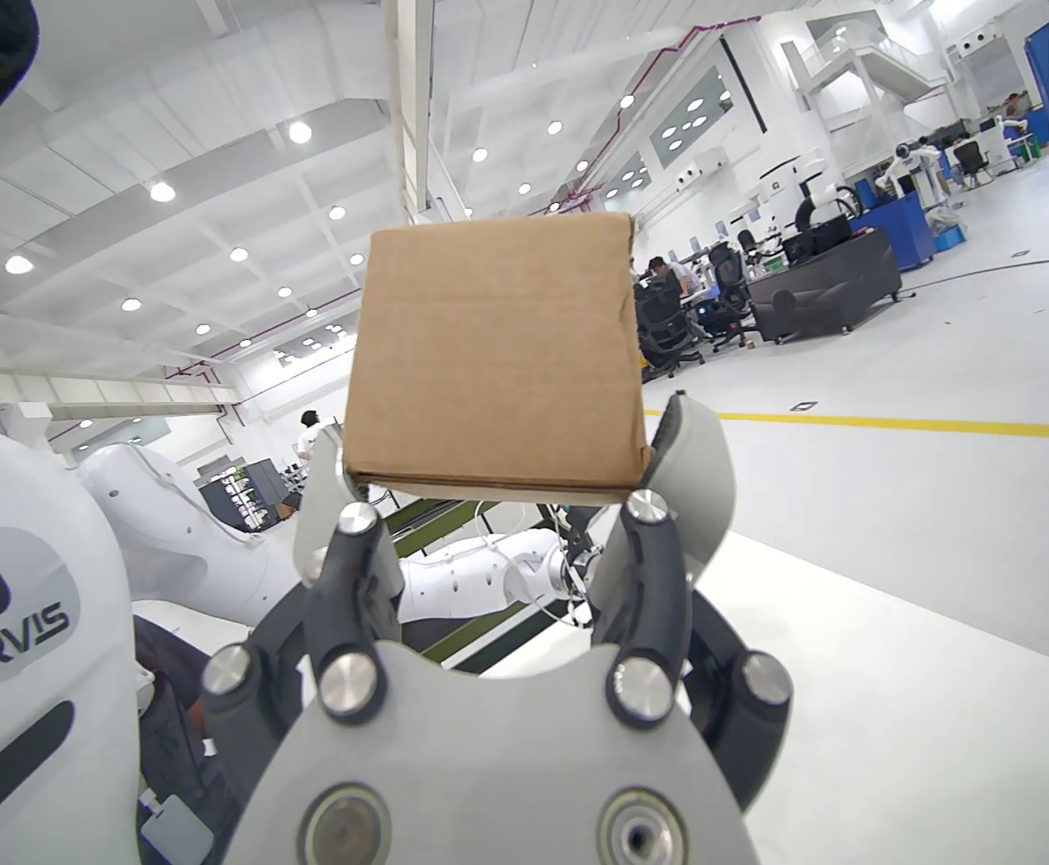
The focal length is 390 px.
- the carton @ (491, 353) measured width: 79 mm.
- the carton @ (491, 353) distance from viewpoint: 109 mm.
